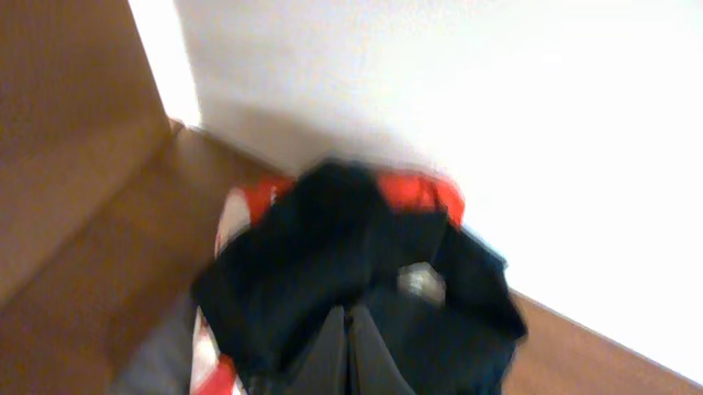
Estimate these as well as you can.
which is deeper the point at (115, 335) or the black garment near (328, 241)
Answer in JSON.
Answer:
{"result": "point at (115, 335)"}
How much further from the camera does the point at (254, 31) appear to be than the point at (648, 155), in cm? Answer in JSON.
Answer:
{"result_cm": 6.5}
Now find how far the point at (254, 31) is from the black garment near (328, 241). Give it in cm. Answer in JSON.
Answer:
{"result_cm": 19.6}
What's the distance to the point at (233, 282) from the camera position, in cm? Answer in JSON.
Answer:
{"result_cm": 21.7}
